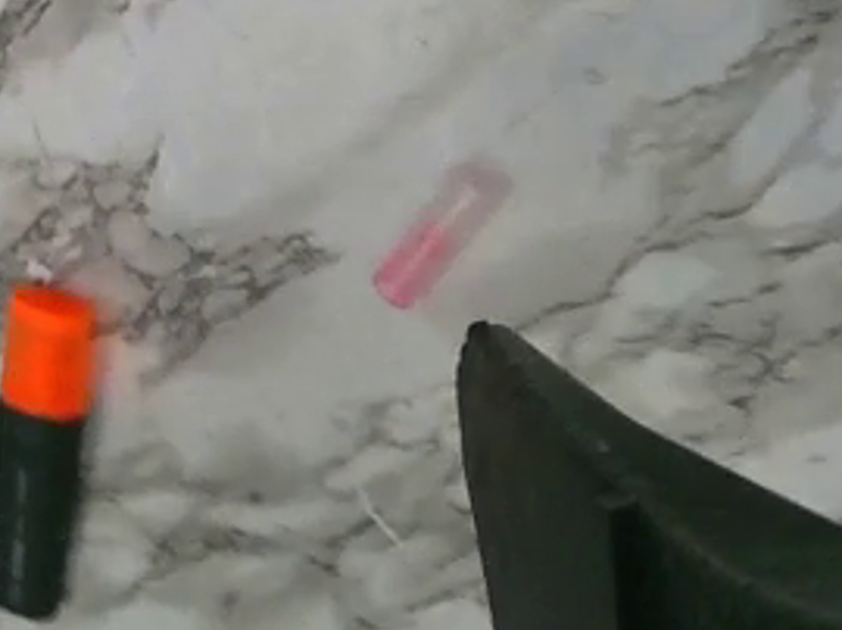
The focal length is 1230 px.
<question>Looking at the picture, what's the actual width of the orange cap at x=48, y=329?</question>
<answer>2.5cm</answer>
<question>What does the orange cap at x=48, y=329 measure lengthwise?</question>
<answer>3.8cm</answer>
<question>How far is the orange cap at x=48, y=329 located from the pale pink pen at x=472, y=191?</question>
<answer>12.5cm</answer>
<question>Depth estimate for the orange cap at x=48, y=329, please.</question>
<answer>34.6cm</answer>
